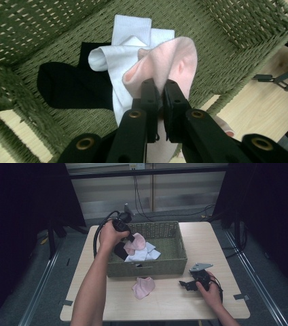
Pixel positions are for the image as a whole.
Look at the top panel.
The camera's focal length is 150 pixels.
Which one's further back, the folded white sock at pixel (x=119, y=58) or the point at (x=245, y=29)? the point at (x=245, y=29)
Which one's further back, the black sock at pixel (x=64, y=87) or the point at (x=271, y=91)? the point at (x=271, y=91)
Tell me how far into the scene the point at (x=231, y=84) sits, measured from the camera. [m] 0.202 m
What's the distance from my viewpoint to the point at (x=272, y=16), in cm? 22.6 cm
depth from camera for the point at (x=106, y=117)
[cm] 26.5 cm
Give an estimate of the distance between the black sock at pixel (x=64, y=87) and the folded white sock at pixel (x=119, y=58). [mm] 106 mm
